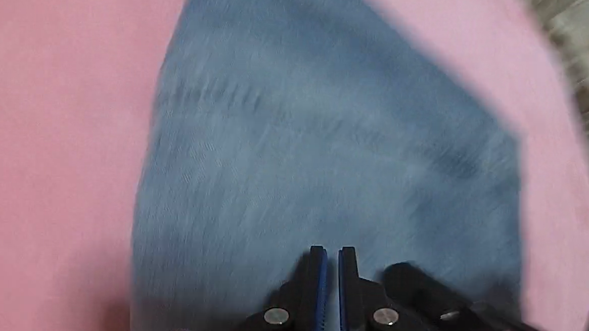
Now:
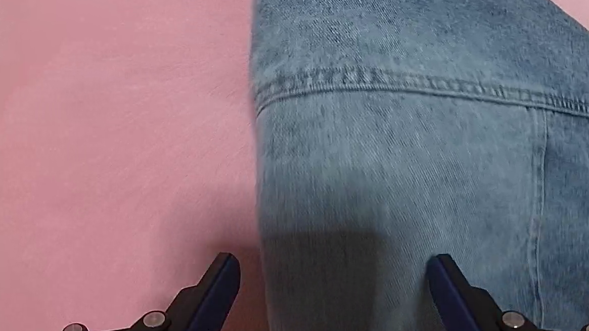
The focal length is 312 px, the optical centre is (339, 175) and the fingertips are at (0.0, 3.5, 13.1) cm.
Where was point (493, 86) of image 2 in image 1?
[372, 130]
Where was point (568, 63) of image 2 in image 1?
[453, 123]
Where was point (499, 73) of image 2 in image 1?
[381, 120]
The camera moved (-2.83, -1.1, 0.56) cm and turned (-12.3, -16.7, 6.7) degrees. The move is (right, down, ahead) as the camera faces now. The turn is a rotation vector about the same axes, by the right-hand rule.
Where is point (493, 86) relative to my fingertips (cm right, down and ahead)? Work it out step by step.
Match in image 1: (372, 130)
Lens distortion: too large to triangulate
Depth by eye ≈ 14.5 cm
Right of the camera ≈ 8.1 cm
Down from the camera ≈ -4.7 cm
From the fingertips = (right, down, depth) − fingertips = (8.1, -4.7, 14.5) − (0.0, 3.5, 13.1) = (8.1, -8.2, 1.4) cm
If I closed now, would that point be between the fingertips? no
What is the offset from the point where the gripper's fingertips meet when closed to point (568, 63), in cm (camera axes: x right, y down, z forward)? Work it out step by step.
Match in image 1: (453, 123)
Lens distortion: too large to triangulate
Depth by eye ≈ 16.4 cm
Right of the camera ≈ 16.0 cm
Down from the camera ≈ -7.9 cm
From the fingertips = (right, down, depth) − fingertips = (16.0, -7.9, 16.4) − (0.0, 3.5, 13.1) = (16.0, -11.4, 3.3) cm
If I closed now, would that point be between the fingertips? no
